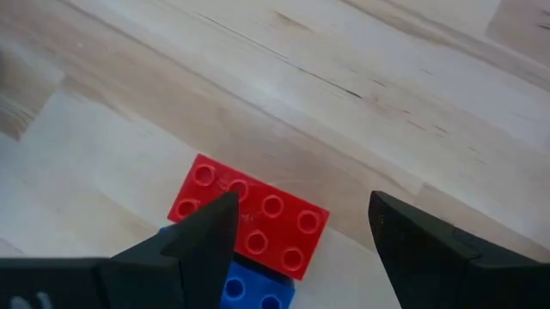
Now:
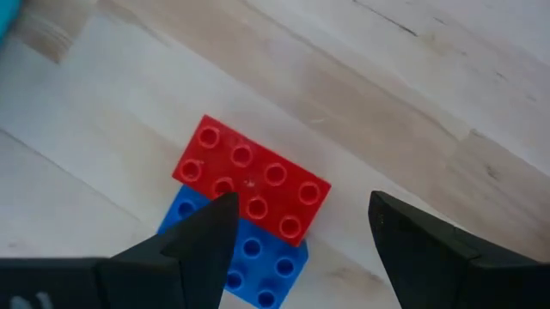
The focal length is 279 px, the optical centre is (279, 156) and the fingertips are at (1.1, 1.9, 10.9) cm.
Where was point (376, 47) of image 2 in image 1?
[325, 111]
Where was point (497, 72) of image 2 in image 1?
[436, 126]
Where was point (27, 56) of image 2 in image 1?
out of view
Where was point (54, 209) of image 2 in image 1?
out of view
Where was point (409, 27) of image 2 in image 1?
[353, 90]
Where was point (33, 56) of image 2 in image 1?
out of view
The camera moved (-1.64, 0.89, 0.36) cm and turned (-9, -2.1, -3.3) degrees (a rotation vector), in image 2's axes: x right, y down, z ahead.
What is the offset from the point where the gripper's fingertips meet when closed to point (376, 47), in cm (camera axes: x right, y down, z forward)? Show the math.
Match in image 1: (325, 111)
Lens distortion: small
Without the rotation = (325, 111) rotated by (9, 2.1, 3.3) degrees = (342, 67)
Disparity in x = 342 - 376 = -34 px
Pixels from centre = 342 - 279 = 63 px
Depth = (focal length * move right - pixels from centre * move ahead) / disparity = (279 * (-1.64) - 63 * 0.36) / (-34) = (-457.56 - 22.68) / (-34) = -480.24 / (-34) = 14.1 cm
Right of the camera = (x - centre x) * depth / focal length = (376 - 279) * 14.1 / 279 = 4.9 cm
Down from the camera = (y - centre y) * depth / focal length = (47 - 156) * 14.1 / 279 = -5.5 cm
From the fingertips = (right, down, depth) - fingertips = (4.9, -5.5, 14.1) - (1.1, 1.9, 10.9) = (3.8, -7.4, 3.2) cm
Is that point where the fingertips would close? no
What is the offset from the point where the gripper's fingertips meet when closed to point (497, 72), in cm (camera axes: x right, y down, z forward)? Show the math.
Match in image 1: (436, 126)
Lens distortion: small
Without the rotation = (436, 126) rotated by (9, 2.1, 3.3) degrees = (457, 89)
Disparity in x = 457 - 497 = -40 px
Pixels from centre = 457 - 279 = 178 px
Depth = (focal length * move right - pixels from centre * move ahead) / disparity = (279 * (-1.64) - 178 * 0.36) / (-40) = (-457.56 - 64.08) / (-40) = -521.64 / (-40) = 13.0 cm
Right of the camera ~ 10.3 cm
Down from the camera ~ -4.0 cm
From the fingertips = (right, down, depth) - fingertips = (10.3, -4.0, 13.0) - (1.1, 1.9, 10.9) = (9.2, -5.9, 2.1) cm
Is that point where the fingertips would close? no
